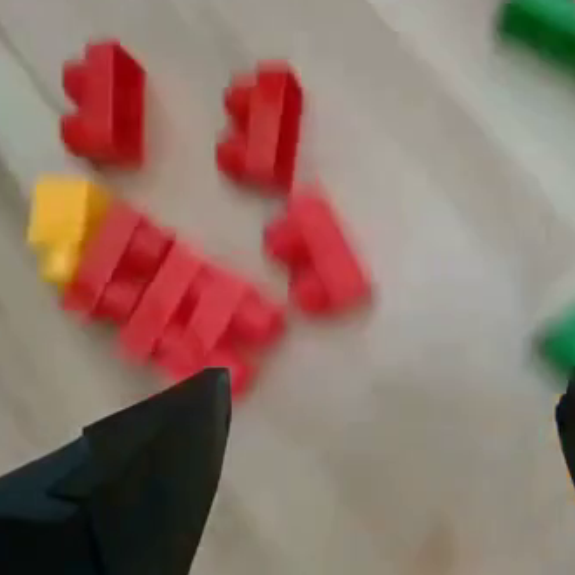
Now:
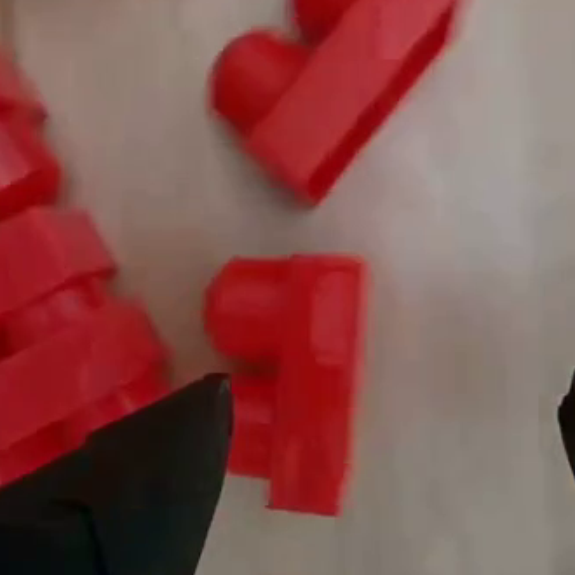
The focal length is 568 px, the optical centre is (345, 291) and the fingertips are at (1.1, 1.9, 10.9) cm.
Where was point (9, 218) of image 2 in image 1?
[163, 263]
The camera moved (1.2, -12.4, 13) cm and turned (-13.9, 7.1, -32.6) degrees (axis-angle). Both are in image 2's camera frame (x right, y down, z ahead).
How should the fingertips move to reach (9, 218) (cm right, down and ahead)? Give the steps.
In image 1: (163, 263)
Lens distortion: small
Without the rotation = (163, 263) rotated by (13.9, -7.1, 32.6) degrees = (161, -5)
Disparity in y = -5 - 218 = -223 px
Pixels from centre = -5 - 291 = -296 px
Depth = (focal length × move down - pixels from centre × move ahead) / disparity = (568 × (-12.4) - (-296) × 13) / (-223) = (-7043.2 - (-3848)) / (-223) = -3195.2 / (-223) = 14.3 cm
Right of the camera = (x - centre x) × depth / focal length = (9 - 345) × 14.3 / 568 = -8.5 cm
Down from the camera = (y - centre y) × depth / focal length = (218 - 291) × 14.3 / 568 = -1.8 cm
From the fingertips = (right, down, depth) - fingertips = (-8.5, -1.8, 14.3) - (1.1, 1.9, 10.9) = (-9.6, -3.7, 3.4) cm
Between the fingers? no
